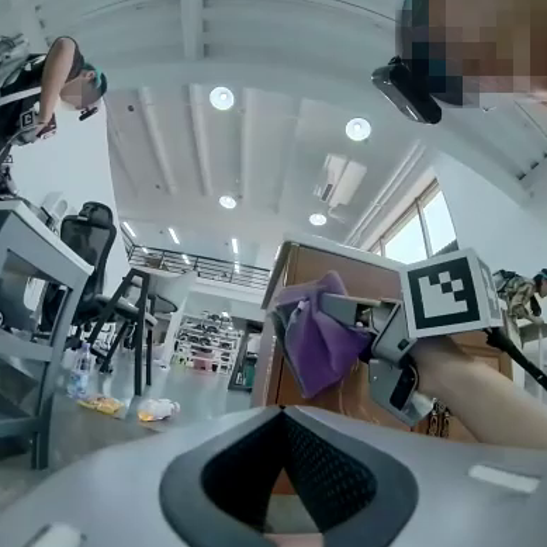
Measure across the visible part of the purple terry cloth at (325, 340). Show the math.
Real size ≈ 13.4 cm
Endpoints: (302, 285), (341, 376)
Size in the image = √((341 − 302)² + (376 − 285)²) = 99 px
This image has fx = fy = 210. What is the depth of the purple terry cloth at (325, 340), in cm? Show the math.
Distance = focal length × real size / size in the image = 210 × 13.4 / 99 = 28.4 cm
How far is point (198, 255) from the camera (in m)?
7.53
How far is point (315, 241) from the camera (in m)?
0.34
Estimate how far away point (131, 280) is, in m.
1.02
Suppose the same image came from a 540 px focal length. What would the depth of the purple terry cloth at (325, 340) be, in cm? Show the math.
Distance = focal length × real size / size in the image = 540 × 13.4 / 99 = 73.1 cm
